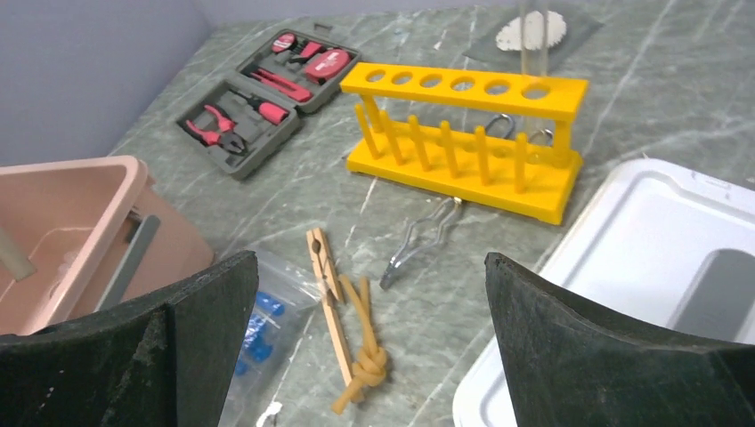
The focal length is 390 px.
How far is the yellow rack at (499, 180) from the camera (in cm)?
35.9
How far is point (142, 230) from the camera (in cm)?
30.7
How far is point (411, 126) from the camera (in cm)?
35.1
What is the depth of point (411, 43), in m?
0.561
